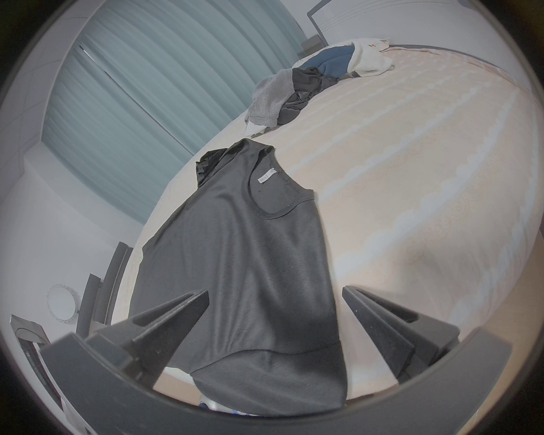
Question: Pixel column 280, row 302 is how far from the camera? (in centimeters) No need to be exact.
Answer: 11 centimeters.

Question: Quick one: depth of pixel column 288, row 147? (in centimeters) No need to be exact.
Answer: 25 centimeters.

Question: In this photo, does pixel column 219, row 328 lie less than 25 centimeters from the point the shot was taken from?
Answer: Yes.

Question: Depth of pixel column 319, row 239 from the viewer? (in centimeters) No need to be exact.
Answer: 12 centimeters.

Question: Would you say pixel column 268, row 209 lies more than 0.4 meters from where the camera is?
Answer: No.

